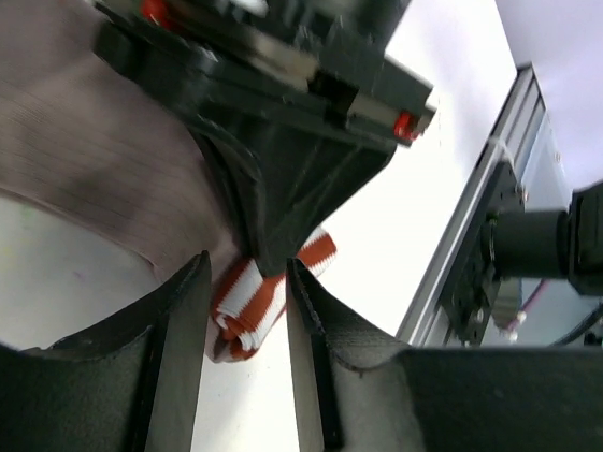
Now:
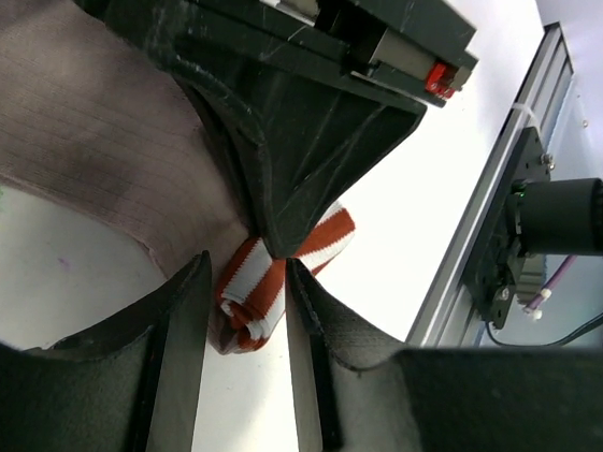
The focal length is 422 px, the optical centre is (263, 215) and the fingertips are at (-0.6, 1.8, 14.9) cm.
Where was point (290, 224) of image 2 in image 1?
[280, 247]
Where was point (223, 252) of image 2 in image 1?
[218, 270]
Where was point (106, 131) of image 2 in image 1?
[120, 162]
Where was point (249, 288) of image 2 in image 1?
[242, 303]
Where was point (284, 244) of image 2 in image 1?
[273, 264]
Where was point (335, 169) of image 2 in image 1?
[319, 198]
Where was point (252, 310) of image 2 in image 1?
[244, 323]
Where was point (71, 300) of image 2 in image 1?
[85, 309]
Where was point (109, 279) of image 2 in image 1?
[117, 291]
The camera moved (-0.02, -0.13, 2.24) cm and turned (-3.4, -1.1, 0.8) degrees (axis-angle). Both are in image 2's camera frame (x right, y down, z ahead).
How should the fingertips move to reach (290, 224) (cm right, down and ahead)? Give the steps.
Match in image 1: (280, 247)
Lens distortion: small
Corrected for the turn = (280, 247) rotated by (3.4, 1.1, -0.8) degrees = (288, 222)
Shift in x = 288 − 290 = -2 px, too small to triangulate
Depth ≈ 15.4 cm
Right of the camera = (x − centre x) × depth ÷ focal length = (290 − 263) × 15.4 ÷ 422 = 1.0 cm
Down from the camera = (y − centre y) × depth ÷ focal length = (224 − 215) × 15.4 ÷ 422 = 0.3 cm
From the fingertips = (right, down, depth) − fingertips = (1.0, 0.3, 15.4) − (-0.6, 1.8, 14.9) = (1.6, -1.5, 0.5) cm
Between the fingers? maybe
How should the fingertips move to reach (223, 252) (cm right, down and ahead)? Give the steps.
Match in image 1: (218, 270)
Lens distortion: small
Corrected for the turn = (218, 270) rotated by (3.4, 1.1, -0.8) degrees = (227, 245)
Shift in y = 245 − 252 = -7 px, too small to triangulate
Depth ≈ 17.4 cm
Right of the camera = (x − centre x) × depth ÷ focal length = (223 − 263) × 17.4 ÷ 422 = -1.6 cm
Down from the camera = (y − centre y) × depth ÷ focal length = (252 − 215) × 17.4 ÷ 422 = 1.5 cm
From the fingertips = (right, down, depth) − fingertips = (-1.6, 1.5, 17.4) − (-0.6, 1.8, 14.9) = (-1.0, -0.3, 2.5) cm
Between the fingers? no
